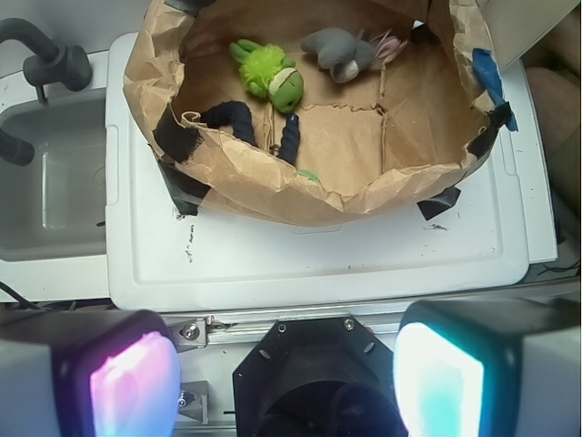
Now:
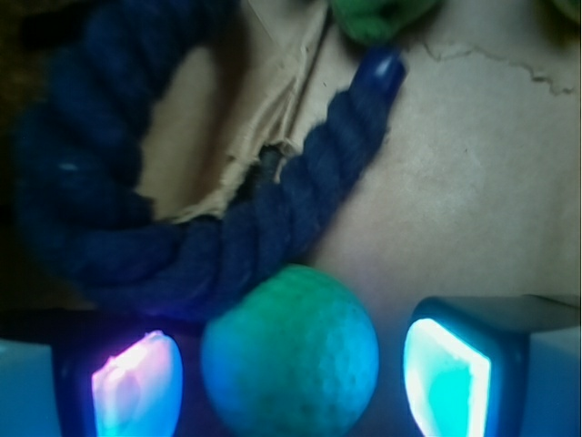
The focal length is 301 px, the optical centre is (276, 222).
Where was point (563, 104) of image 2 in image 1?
[344, 110]
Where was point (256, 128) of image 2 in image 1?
[266, 143]
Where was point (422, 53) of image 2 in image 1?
[301, 110]
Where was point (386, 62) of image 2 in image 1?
[293, 116]
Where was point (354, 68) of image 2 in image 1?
[284, 120]
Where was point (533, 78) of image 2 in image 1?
[333, 107]
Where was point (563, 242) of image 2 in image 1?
[358, 145]
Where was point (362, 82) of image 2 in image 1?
[288, 123]
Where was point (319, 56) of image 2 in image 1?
[274, 119]
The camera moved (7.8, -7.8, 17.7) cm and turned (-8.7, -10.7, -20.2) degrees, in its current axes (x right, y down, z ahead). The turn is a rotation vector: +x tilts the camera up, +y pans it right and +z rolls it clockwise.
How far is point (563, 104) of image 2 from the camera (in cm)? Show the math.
Match in image 1: (344, 110)
Lens distortion: too large to triangulate
Estimated depth ~ 7.2 cm
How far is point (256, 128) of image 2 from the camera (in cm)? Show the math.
Match in image 1: (266, 143)
Lens distortion: small
Corrected for the turn = (266, 143) rotated by (8.7, 10.7, 20.2) degrees = (361, 102)
Disparity in x = 361 - 256 = 105 px
Pixels from centre = 361 - 276 = 85 px
Depth = (focal length * move right - pixels from centre * move ahead) / disparity = (301 * 7.8 - 85 * 17.7) / 105 = (2347.8 - 1504.5) / 105 = 843.3 / 105 = 8.0 cm
